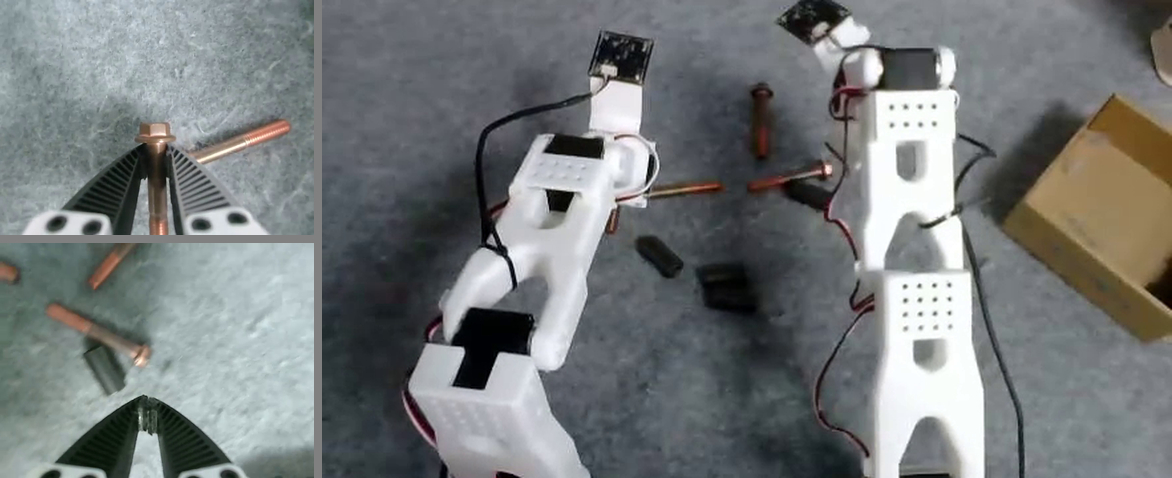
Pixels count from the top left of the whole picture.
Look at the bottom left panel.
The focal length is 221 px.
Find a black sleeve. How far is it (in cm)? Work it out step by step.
Position in the image: (105, 371)
Edges: (94, 347), (119, 391)
Apparent size = √((119 - 94)² + (391 - 347)²) = 51 px
Actual size ≈ 3.5 cm
Distance = focal length × actual size / apparent size = 221 × 3.5 / 51 = 15.2 cm
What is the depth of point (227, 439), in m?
0.192
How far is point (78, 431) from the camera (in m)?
0.171
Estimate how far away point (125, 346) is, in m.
0.153
